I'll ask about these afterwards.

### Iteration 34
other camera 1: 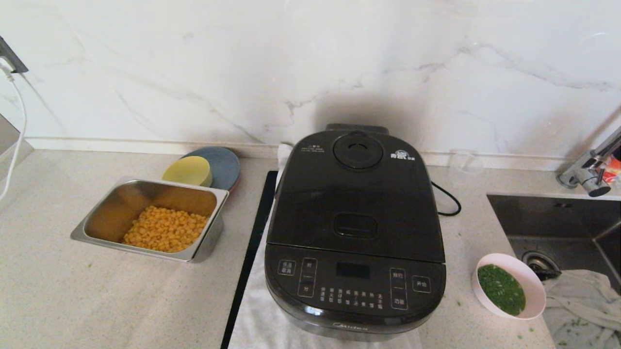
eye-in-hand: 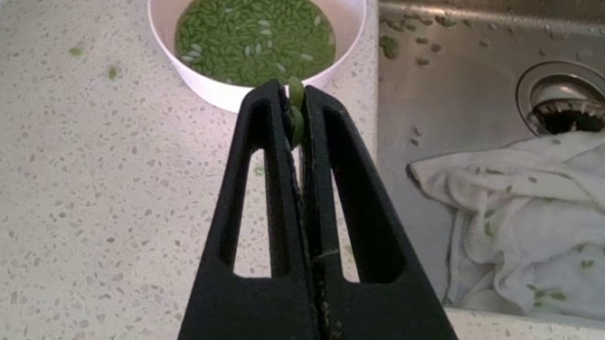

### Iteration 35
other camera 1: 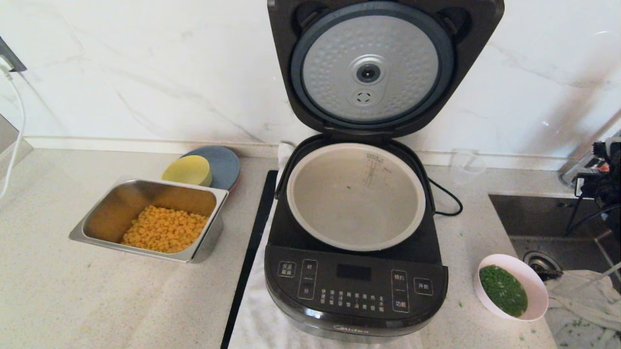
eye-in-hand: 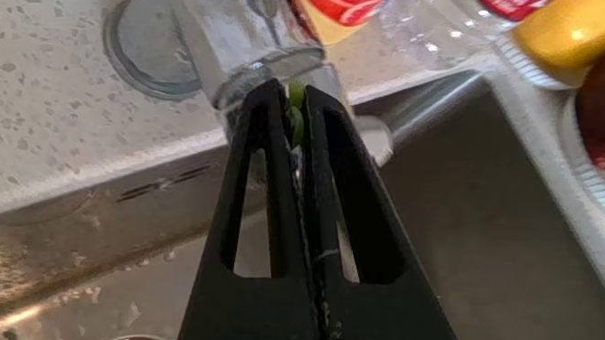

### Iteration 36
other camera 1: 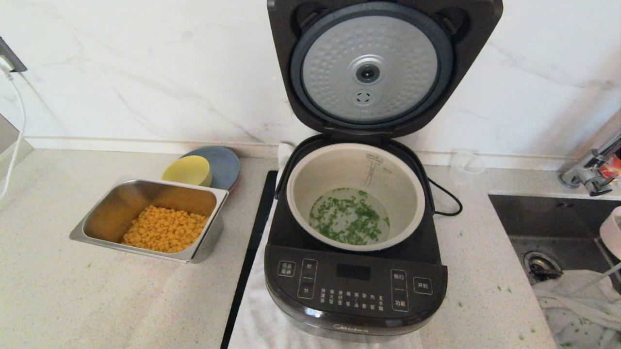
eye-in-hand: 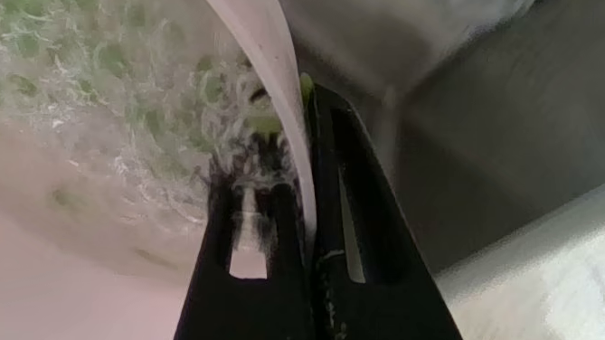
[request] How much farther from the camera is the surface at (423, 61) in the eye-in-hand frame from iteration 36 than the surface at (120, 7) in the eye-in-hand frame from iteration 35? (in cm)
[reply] 21.7 cm.
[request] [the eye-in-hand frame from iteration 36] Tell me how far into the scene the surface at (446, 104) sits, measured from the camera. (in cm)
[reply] Approx. 43.3 cm.
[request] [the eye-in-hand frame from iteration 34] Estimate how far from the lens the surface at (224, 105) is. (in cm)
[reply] Approx. 35.0 cm.
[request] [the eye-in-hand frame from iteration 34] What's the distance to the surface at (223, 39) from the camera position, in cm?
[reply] Approx. 36.7 cm.
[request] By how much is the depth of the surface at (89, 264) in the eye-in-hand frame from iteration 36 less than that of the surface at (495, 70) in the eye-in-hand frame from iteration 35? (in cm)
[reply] 23.5 cm.
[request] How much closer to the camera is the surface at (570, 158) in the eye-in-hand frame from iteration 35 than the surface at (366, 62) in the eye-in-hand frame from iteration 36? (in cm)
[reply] 6.7 cm.
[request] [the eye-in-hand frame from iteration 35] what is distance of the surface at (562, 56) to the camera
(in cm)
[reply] Approx. 40.9 cm.
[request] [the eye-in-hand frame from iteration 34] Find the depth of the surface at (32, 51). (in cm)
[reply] Approx. 36.6 cm.
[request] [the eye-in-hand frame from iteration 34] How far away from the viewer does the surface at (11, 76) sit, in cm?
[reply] Approx. 35.6 cm.
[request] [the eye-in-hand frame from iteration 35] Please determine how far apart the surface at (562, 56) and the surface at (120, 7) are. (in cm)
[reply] Approx. 30.6 cm.
